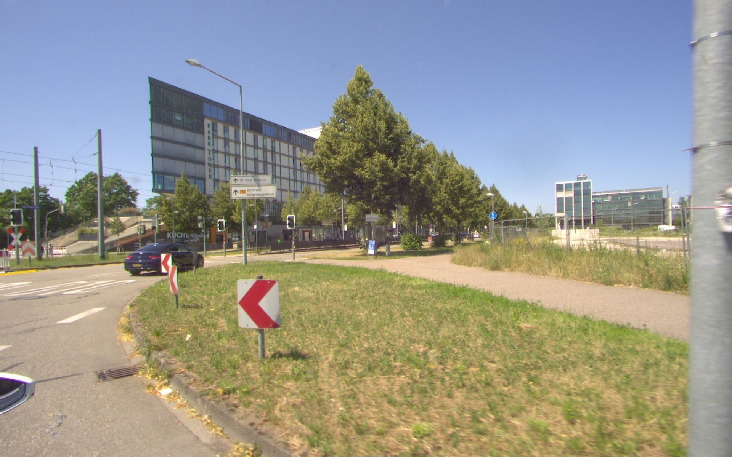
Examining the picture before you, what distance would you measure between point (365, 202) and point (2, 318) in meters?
21.6

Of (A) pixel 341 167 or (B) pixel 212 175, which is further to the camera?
(B) pixel 212 175

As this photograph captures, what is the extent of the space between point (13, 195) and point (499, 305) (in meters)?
93.8

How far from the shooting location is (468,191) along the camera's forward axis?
4774 cm

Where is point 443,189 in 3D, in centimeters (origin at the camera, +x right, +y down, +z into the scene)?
(938, -530, 4527)

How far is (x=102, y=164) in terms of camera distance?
84.2 feet

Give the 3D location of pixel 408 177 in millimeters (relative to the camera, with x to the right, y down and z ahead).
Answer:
(3190, -4201, 28061)

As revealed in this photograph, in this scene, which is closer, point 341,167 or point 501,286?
point 501,286

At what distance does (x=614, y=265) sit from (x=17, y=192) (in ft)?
315

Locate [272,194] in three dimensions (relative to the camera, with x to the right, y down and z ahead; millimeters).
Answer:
(-5169, -2167, 20574)

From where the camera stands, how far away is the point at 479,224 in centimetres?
6637

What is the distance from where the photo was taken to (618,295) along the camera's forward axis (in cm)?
850

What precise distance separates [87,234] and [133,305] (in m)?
67.7

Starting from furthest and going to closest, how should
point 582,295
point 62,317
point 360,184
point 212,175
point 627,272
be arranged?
point 212,175, point 360,184, point 627,272, point 582,295, point 62,317

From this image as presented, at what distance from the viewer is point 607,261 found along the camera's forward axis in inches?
429

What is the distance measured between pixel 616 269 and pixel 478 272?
4.92 meters

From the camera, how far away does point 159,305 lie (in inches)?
282

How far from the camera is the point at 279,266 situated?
1991cm

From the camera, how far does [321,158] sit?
2757cm

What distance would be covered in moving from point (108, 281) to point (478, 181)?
163 feet

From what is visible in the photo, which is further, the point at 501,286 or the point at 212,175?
the point at 212,175

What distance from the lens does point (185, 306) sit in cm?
718

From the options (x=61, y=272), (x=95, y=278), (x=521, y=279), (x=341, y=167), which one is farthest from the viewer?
(x=341, y=167)
